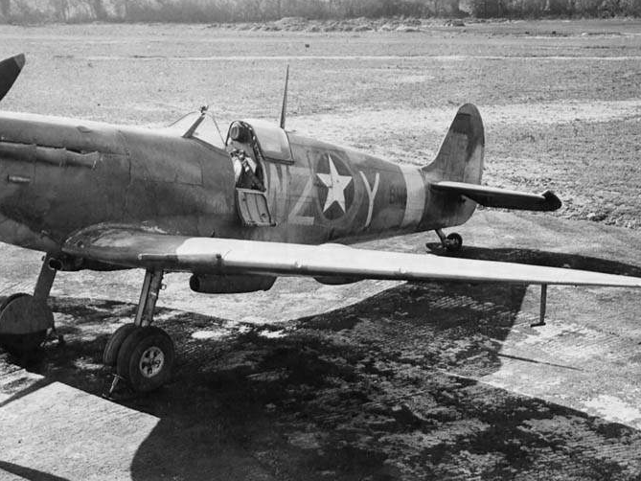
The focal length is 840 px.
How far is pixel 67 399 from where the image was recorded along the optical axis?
6905mm

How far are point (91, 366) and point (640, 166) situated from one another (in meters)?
13.2

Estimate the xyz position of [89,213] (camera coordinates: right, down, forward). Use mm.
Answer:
(-1979, -234, 7115)

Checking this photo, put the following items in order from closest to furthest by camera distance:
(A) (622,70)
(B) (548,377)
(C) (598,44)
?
1. (B) (548,377)
2. (A) (622,70)
3. (C) (598,44)

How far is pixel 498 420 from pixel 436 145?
44.5 feet

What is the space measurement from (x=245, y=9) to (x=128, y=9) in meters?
9.80

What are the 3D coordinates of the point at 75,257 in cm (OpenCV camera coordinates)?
(-218, 15, 737)

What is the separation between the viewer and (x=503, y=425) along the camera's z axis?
260 inches

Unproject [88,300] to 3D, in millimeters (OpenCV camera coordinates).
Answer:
(-2642, 682, 9448)

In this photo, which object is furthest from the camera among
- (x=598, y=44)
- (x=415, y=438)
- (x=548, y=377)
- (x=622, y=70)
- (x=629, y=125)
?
(x=598, y=44)

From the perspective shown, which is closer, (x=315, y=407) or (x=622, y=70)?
(x=315, y=407)

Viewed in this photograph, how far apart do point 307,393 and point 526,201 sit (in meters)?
4.55

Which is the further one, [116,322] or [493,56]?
[493,56]

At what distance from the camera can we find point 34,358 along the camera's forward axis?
7.69 m

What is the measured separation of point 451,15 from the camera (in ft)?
218

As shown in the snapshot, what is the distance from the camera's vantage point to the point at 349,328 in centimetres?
879

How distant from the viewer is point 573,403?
7017mm

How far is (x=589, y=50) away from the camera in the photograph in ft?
136

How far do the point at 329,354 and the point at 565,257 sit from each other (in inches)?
179

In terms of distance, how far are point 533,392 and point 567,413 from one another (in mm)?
431

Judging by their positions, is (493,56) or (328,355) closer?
(328,355)

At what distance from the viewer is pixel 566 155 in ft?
60.7

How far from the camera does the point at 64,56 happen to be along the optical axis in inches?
1433
